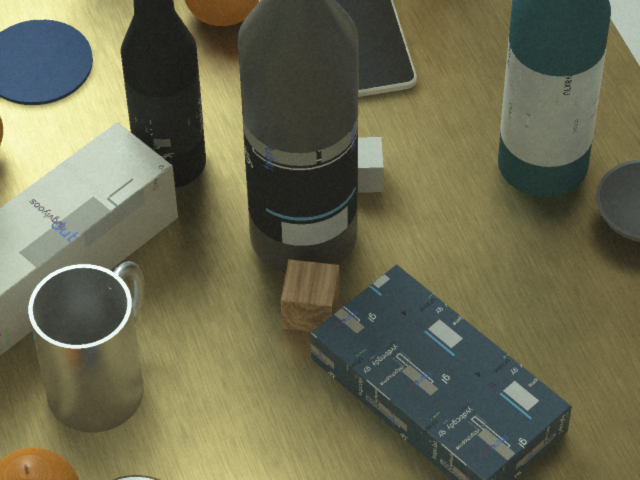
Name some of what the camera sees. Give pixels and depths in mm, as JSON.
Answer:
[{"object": "box", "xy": [439, 381], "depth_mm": 1573}, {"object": "mug", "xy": [97, 369], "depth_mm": 1527}]

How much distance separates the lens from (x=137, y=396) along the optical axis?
5.232ft

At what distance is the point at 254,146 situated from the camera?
62.04 inches

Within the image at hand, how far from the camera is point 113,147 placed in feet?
5.487

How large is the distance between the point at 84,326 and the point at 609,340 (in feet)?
1.344

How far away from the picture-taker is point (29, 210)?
5.364 feet

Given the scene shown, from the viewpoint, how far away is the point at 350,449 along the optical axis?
1581 mm

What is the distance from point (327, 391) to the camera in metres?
1.613

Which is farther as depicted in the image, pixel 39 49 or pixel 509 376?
pixel 39 49

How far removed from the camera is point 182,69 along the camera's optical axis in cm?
162.9

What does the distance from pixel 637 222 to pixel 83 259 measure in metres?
0.450

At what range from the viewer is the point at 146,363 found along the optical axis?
163.0 cm

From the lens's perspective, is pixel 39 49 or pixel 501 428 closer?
pixel 501 428

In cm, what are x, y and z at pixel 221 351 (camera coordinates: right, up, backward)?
(-7.7, -8.7, -163.6)

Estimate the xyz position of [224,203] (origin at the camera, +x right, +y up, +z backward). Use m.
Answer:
(-0.079, 0.030, -1.725)

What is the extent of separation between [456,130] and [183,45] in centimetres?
27.2

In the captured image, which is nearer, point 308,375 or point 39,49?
point 308,375

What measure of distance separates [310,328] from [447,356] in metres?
0.119
